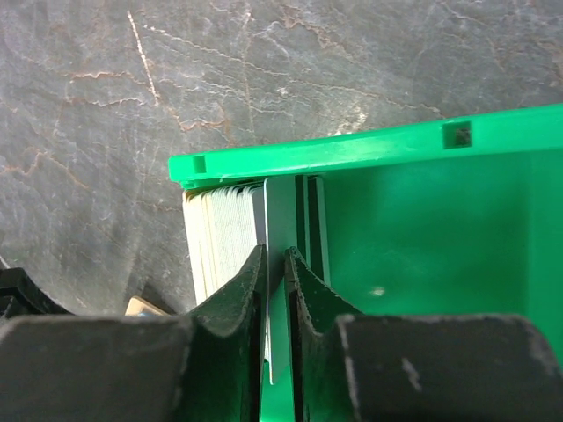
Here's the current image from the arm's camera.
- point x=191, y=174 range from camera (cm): 13.0
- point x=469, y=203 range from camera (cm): 15.6
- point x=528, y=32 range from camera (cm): 13.9
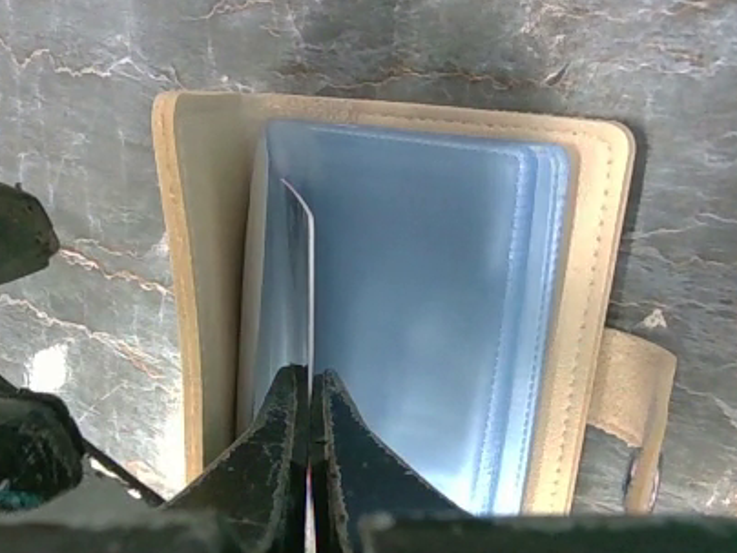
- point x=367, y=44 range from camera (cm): 15.9
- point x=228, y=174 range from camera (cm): 16.2
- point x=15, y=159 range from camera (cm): 22.3
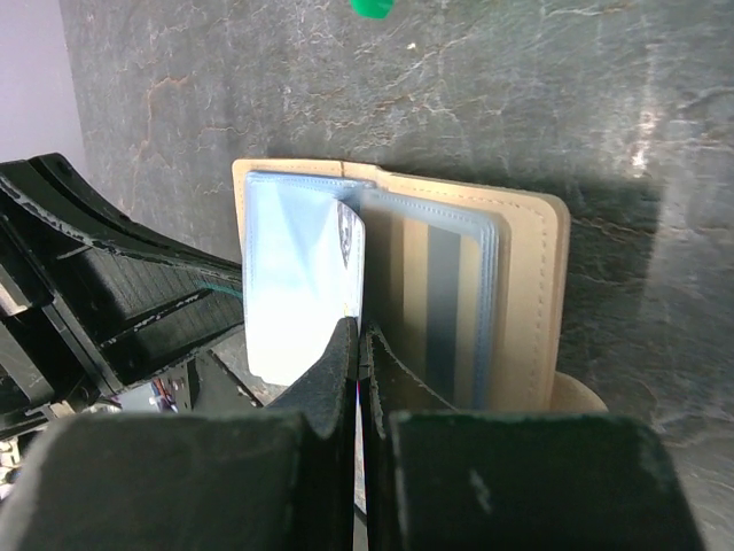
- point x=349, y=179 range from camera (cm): 15.8
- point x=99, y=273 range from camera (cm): 18.5
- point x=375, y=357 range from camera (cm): 10.8
